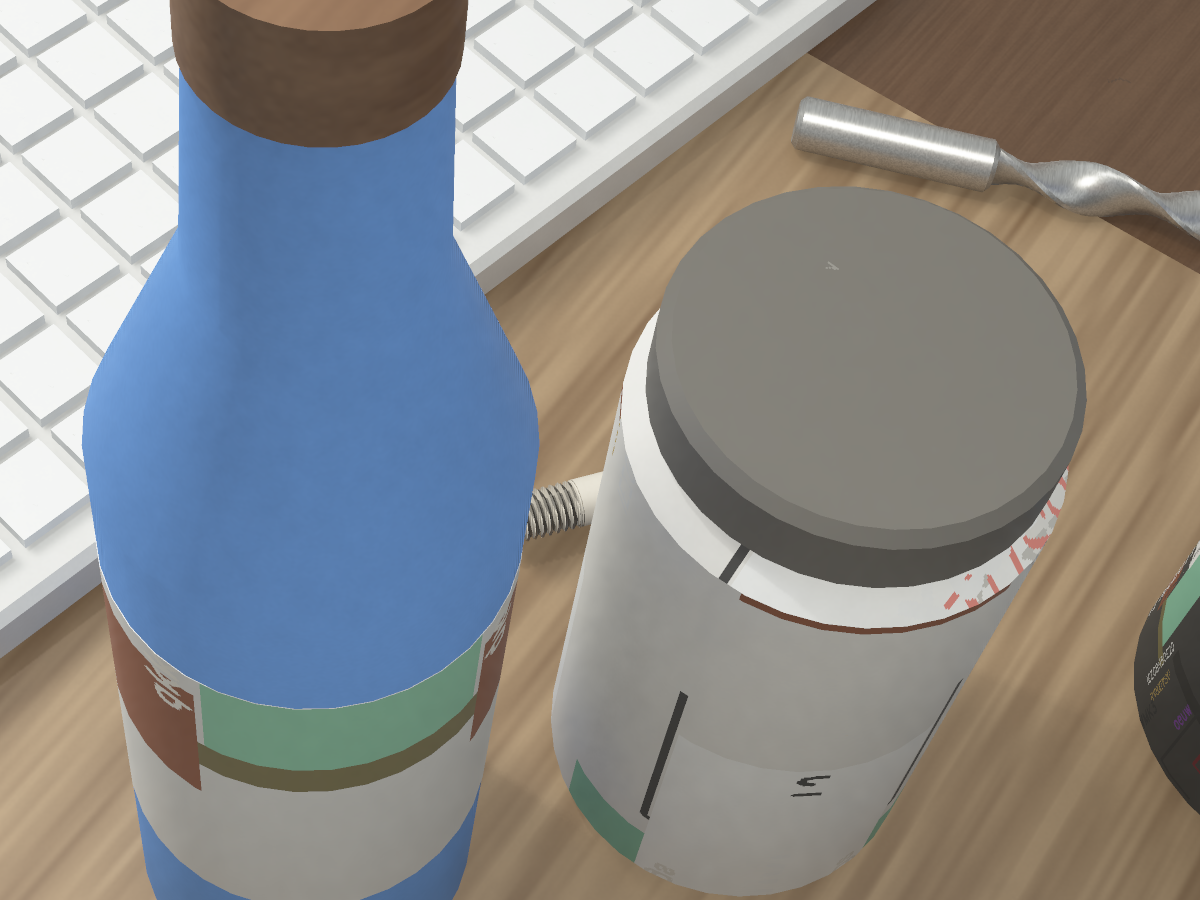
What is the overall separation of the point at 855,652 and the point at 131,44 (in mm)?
245

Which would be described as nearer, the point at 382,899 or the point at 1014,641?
the point at 382,899

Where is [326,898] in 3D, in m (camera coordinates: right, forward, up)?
(-0.044, 0.358, -0.072)

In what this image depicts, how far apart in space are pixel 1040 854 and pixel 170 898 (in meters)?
0.163

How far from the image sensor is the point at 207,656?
0.950 feet

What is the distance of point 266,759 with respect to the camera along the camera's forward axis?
312 mm

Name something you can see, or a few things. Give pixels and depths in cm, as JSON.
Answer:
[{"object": "bottle", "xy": [310, 468], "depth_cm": 26.2}]

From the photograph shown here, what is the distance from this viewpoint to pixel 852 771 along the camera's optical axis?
363 mm

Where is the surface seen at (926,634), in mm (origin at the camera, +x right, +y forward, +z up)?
(47, 322, -27)

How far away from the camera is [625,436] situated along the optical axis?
1.078ft

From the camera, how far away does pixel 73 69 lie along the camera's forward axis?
0.477 metres

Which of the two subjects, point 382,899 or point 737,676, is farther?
point 382,899

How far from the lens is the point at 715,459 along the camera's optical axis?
0.306 m

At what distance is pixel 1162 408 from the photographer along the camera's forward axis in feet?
1.587

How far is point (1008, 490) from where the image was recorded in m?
0.308

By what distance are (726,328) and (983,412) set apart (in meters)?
0.038

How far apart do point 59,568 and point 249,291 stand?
0.188 meters
